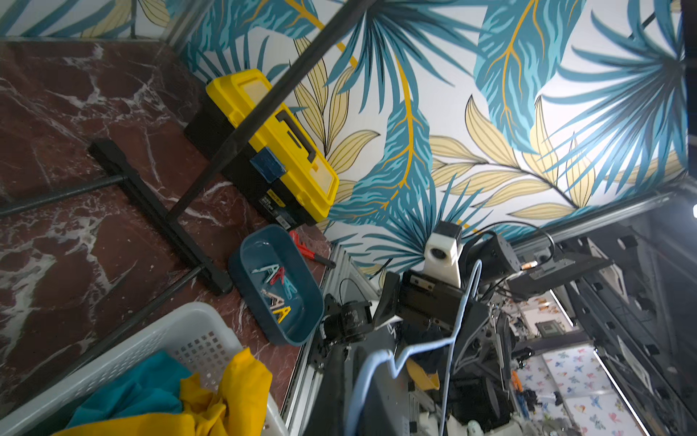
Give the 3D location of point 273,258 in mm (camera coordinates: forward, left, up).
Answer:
(620, 188, -99)

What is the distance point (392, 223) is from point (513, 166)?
0.37m

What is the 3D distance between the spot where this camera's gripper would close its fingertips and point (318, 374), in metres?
0.59

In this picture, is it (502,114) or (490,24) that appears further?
(502,114)

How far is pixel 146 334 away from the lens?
280 mm

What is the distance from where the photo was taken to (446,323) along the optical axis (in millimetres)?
333

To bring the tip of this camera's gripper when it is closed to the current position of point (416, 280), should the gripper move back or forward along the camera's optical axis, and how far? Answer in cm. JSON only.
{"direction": "forward", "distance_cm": 26.3}

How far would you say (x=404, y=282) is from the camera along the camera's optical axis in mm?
367

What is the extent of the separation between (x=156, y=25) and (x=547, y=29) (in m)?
0.88

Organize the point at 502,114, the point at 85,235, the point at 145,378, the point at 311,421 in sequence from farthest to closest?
the point at 502,114 > the point at 85,235 > the point at 145,378 > the point at 311,421

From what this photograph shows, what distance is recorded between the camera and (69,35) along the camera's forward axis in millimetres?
450

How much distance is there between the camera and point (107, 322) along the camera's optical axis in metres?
0.34

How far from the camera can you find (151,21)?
1.841 feet

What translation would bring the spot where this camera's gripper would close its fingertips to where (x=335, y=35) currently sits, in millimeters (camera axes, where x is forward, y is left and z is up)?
(143, 12, 217)

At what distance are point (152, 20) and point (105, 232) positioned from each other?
493 millimetres

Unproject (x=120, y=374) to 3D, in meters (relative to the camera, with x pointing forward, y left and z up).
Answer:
(0.304, 0.284, -0.184)

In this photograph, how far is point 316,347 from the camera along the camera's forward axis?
613 millimetres

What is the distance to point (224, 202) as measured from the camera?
57.5 centimetres

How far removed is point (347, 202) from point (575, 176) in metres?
0.64

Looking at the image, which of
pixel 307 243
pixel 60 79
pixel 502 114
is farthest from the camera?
pixel 307 243

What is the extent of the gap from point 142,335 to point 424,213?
2.367 feet

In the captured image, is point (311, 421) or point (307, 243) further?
point (307, 243)

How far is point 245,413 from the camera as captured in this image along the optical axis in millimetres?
281

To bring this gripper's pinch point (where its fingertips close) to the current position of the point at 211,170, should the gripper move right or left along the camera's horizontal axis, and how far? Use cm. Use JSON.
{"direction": "left", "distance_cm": 19.4}

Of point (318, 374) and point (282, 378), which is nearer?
point (282, 378)

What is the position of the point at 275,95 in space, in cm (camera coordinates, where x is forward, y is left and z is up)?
(27.5, 8.2, 12.9)

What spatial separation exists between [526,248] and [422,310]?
24.23 inches
